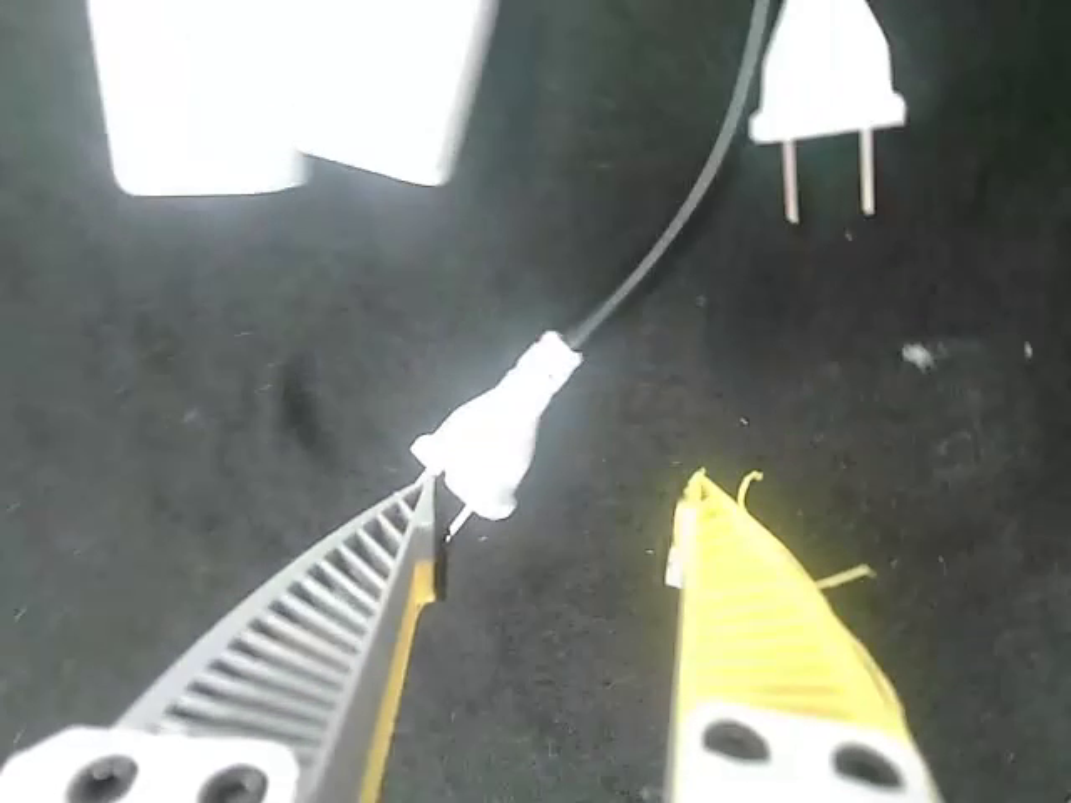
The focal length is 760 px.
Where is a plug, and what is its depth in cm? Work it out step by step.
Location: (827, 71)
Opposite edges: (758, 112), (904, 112)
Size in the image = 904 - 758 = 146 px
True size ≈ 2.3 cm
Distance from the camera = focal length * true size / size in the image = 760 * 2.3 / 146 = 12.0 cm
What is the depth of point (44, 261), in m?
0.17
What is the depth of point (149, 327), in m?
0.17
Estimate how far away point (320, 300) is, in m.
0.16
